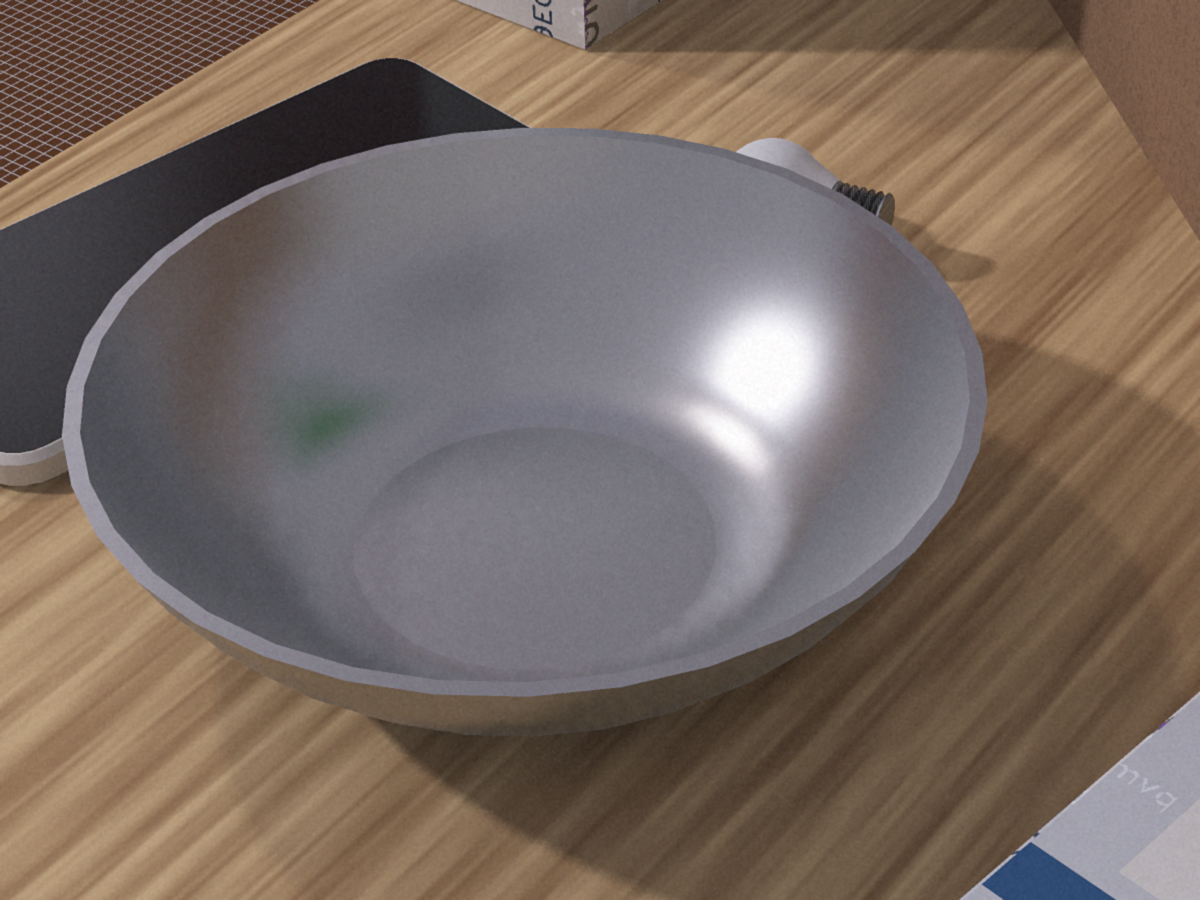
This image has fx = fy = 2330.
The bowl near x=525, y=425 lies at roughly 457 mm from the camera.
The point at x=105, y=493 lies at roughly 390 mm from the camera.
The point at x=111, y=867 lies at roughly 378 mm from the camera.
The point at x=596, y=635 lies at roughly 411 mm from the camera.
The point at x=987, y=265 lies at roughly 503 mm from the camera.
The point at x=284, y=107 lies at roughly 545 mm from the camera.
